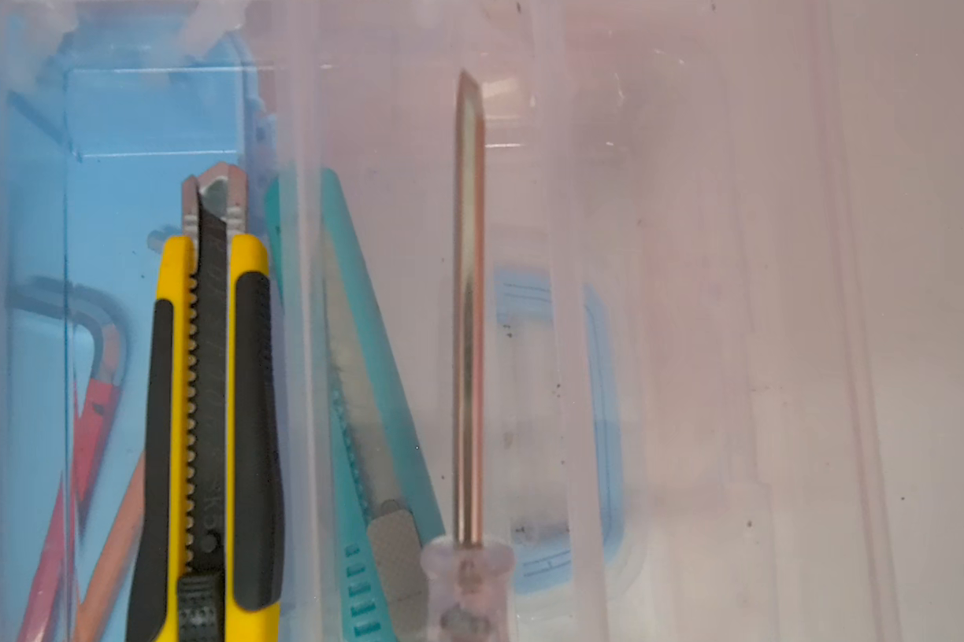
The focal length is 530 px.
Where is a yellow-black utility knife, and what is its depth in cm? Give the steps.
Position in the image: (204, 599)
Edges: (145, 478), (280, 487)
Size in pixels = sqrt((280 - 145)^2 + (487 - 478)^2) = 135 px
True size: about 3.7 cm
Depth = focal length * true size / size in pixels = 530 * 3.7 / 135 = 14.5 cm
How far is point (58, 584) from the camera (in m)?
0.224
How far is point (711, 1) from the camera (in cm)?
26.5
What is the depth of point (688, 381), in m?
0.248
